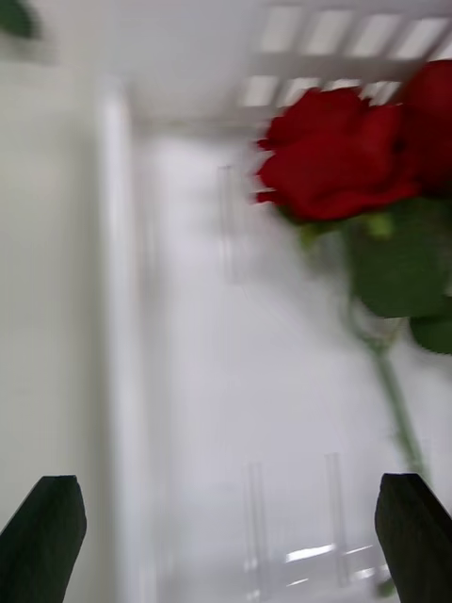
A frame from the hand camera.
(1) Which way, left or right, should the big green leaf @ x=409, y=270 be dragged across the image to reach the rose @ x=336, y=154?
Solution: left
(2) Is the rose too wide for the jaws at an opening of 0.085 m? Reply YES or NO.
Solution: NO
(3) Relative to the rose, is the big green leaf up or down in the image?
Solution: down
